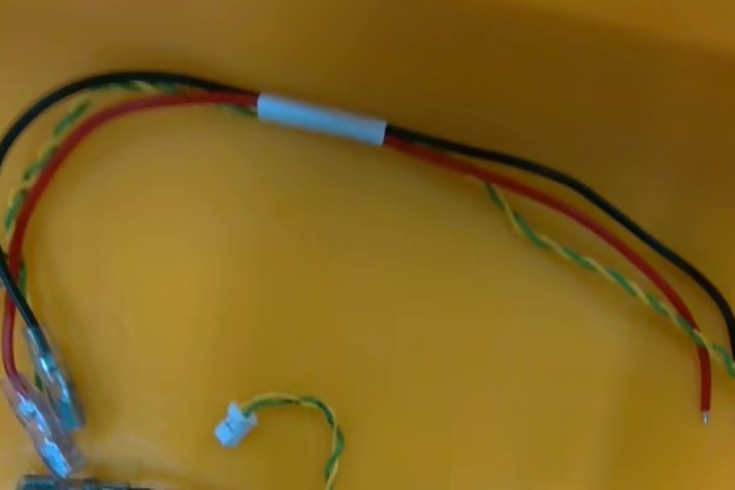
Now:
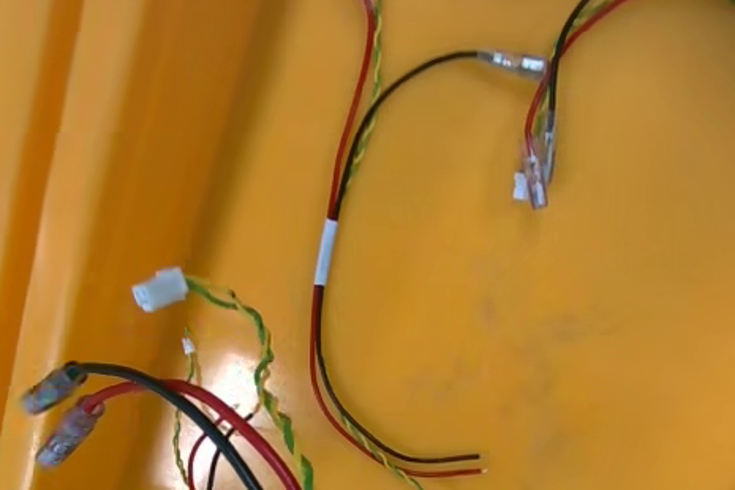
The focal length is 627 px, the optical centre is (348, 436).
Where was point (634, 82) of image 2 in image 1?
[152, 250]
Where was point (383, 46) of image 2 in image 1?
out of view
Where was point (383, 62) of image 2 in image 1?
out of view
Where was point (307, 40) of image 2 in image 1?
out of view
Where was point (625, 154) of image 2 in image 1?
[185, 349]
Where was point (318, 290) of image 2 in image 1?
out of view
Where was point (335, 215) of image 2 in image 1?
out of view
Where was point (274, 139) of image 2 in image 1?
out of view
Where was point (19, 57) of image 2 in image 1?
out of view
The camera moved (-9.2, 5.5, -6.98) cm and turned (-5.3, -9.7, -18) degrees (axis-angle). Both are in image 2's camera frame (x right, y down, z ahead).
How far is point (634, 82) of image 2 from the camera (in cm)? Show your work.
In image 1: (152, 250)
Lens distortion: small
Without the rotation = (152, 250) rotated by (5.3, 9.7, 18) degrees = (333, 156)
Disparity in x = 333 - 634 = -301 px
Pixels from centre = 333 - 348 = -15 px
Depth = (focal length * move right - pixels from centre * move ahead) / disparity = (627 * (-9.2) - (-15) * (-6.98)) / (-301) = (-5768.4 - 104.7) / (-301) = -5873.1 / (-301) = 19.5 cm
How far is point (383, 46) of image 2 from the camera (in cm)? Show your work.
In image 1: out of view, so can't triangulate
Depth by eye ≈ 19.8 cm
